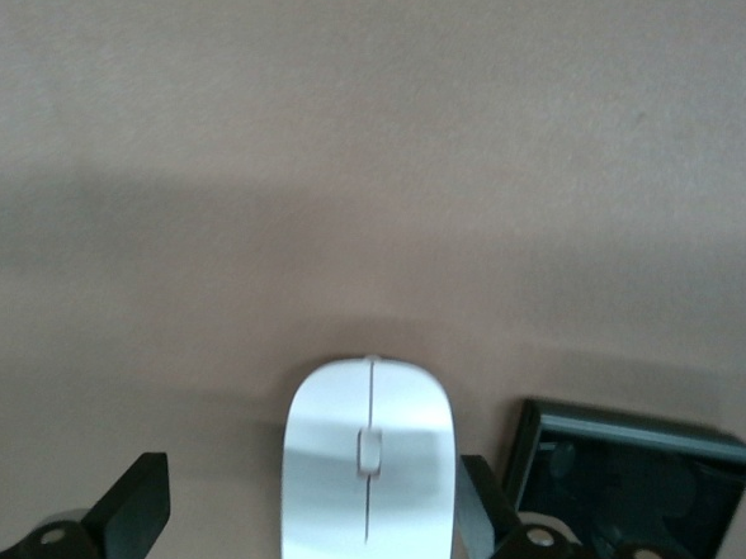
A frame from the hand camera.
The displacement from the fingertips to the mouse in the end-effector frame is 2 cm right, 2 cm up and 1 cm back.
